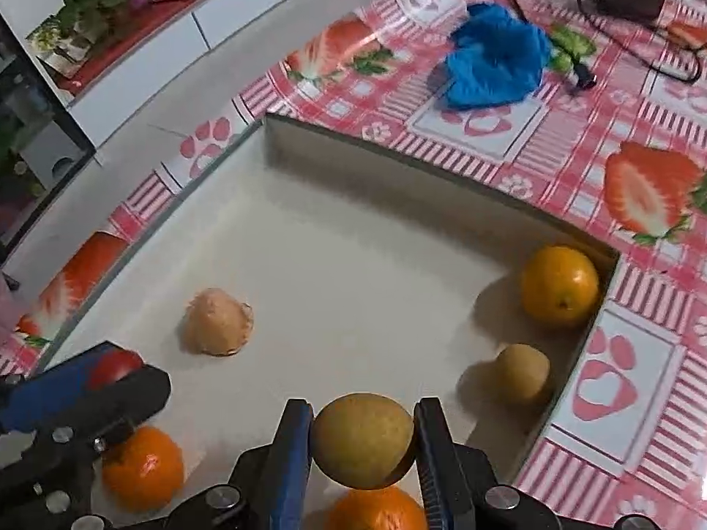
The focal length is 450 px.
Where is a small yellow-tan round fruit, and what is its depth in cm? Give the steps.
Pixel: (360, 437)
Endpoints: (361, 392), (361, 489)
Apparent size = 489 - 392 = 97 px
Physical size ~ 2.4 cm
Distance = focal length * physical size / apparent size = 450 * 2.4 / 97 = 11.1 cm
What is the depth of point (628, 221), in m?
0.21
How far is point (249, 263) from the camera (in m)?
0.23
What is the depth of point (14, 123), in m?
0.99
